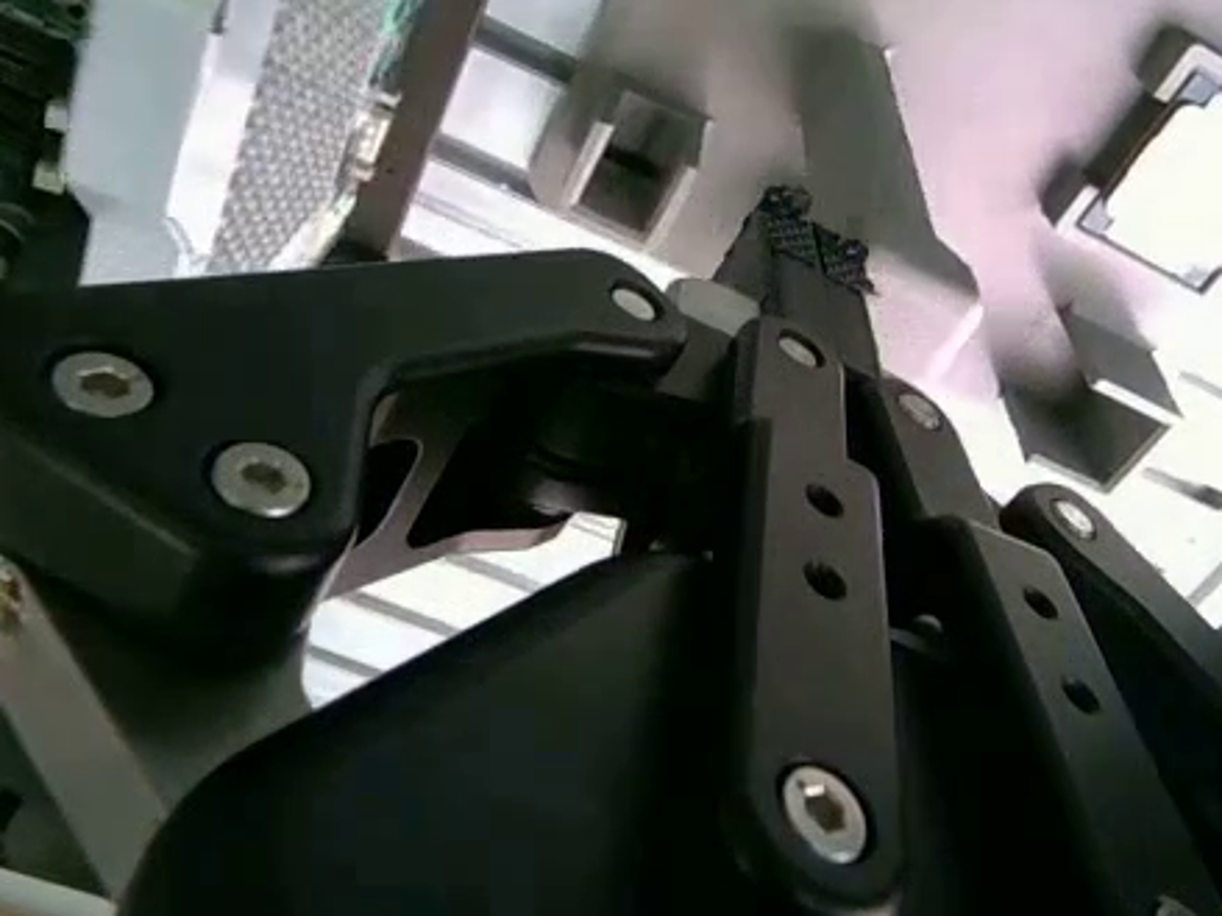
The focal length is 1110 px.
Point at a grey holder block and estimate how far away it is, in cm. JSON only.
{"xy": [1092, 432], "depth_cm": 36.0}
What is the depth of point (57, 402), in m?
0.070
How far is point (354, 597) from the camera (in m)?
0.445
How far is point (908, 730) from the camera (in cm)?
8.2
